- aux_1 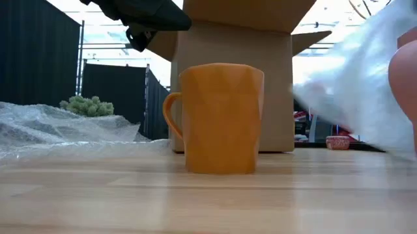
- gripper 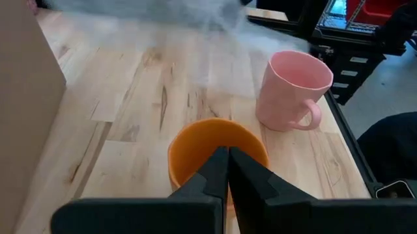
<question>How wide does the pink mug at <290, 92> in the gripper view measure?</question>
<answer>3.2 inches.</answer>
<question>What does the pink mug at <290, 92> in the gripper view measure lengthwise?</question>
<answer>4.8 inches.</answer>
